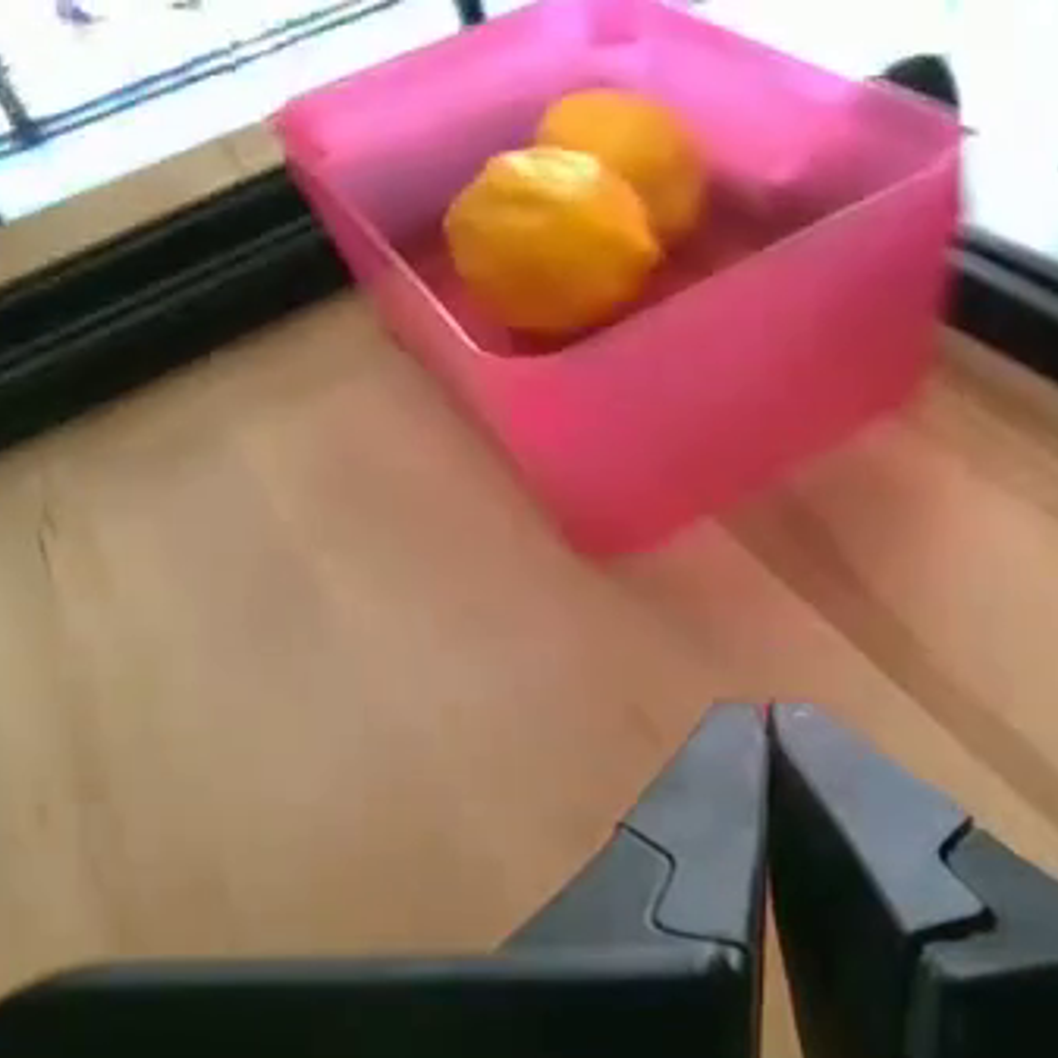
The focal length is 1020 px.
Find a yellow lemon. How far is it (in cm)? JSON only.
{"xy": [554, 246], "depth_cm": 28.5}
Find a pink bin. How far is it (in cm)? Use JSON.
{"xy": [651, 422], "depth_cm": 22.2}
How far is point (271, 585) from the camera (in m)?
0.267
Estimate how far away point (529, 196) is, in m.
0.288
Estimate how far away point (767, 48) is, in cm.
28.3
